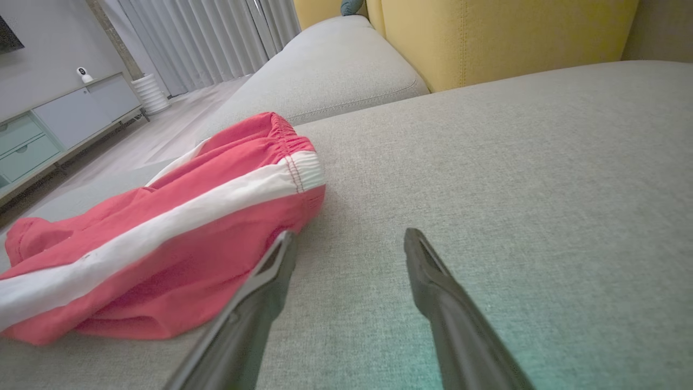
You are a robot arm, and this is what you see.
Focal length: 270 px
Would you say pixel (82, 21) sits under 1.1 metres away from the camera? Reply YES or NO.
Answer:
NO.
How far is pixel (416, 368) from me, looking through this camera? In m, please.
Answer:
I'd say 0.116 metres.
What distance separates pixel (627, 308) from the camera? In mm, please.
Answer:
About 112 millimetres from the camera.
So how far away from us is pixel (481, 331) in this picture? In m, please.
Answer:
The depth is 0.066 metres.
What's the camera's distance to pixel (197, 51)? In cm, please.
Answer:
Somewhere near 327.4 centimetres.
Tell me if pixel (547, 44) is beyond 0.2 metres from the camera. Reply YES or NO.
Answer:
YES.
